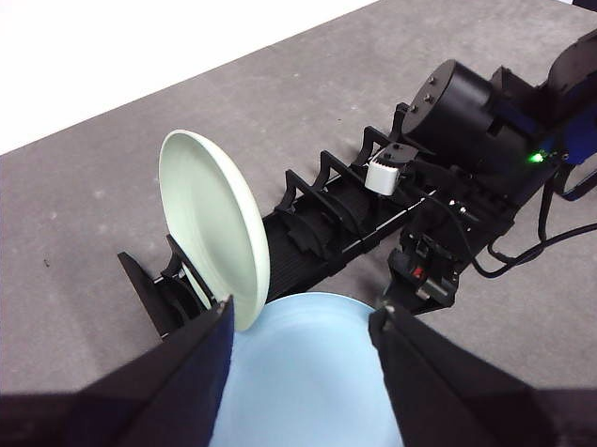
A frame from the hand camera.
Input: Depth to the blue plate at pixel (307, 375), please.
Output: about 42.2cm
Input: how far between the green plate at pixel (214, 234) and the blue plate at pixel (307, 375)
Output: about 17.3cm
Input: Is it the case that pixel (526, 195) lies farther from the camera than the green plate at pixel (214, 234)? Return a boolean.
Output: false
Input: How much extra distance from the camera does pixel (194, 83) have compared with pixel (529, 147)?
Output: about 51.2cm
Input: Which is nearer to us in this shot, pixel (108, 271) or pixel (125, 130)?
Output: pixel (108, 271)
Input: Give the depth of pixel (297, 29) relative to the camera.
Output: about 88.4cm
